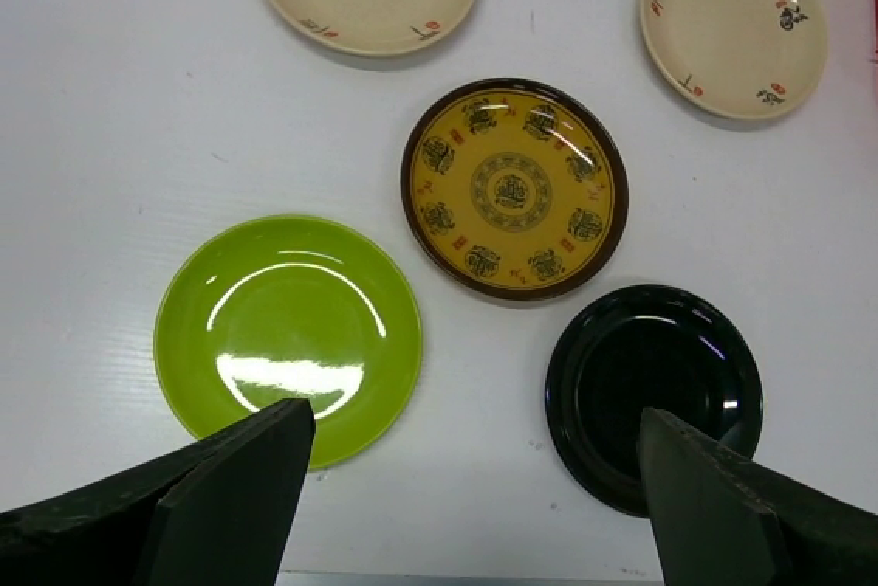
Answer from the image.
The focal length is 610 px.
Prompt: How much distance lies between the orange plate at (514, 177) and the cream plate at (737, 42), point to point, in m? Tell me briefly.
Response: Estimated: 0.214 metres.

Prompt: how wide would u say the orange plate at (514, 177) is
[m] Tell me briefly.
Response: About 0.149 metres across.

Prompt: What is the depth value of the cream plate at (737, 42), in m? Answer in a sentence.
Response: It's about 0.456 metres away.

